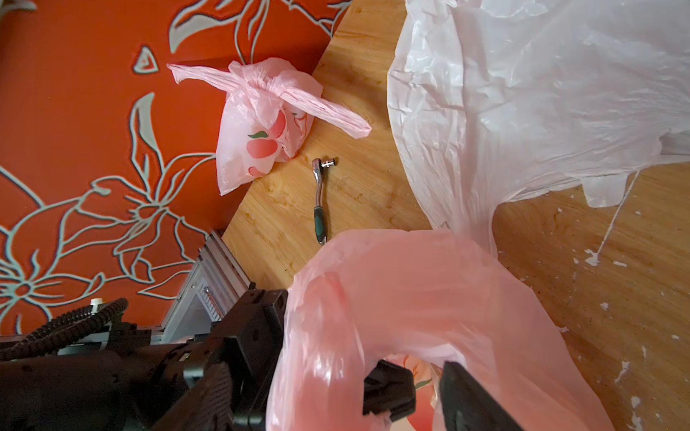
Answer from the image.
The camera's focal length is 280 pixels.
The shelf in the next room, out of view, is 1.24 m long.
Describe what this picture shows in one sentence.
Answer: A black robotic gripper is at an open pink plastic bag on a worn wooden surface, with a tied pink bag, a green-handled ratchet and a white plastic bag nearby, beside an orange-red wall with a floral pattern.
By what amount is the spot at pixel (182, 278) deeper than the small ratchet near (318, 208)? [mm]
Answer: 189
Tell me the distance between the spot at pixel (182, 278) and the spot at pixel (266, 190). [mm]
Answer: 320
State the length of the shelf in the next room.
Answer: 1.24 m
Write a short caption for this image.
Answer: Gripper handling a pink plastic bag
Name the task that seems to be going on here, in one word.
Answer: Bagging
Distance between the spot at pixel (640, 13) and the small ratchet near (318, 208) please
[mm]
Answer: 452
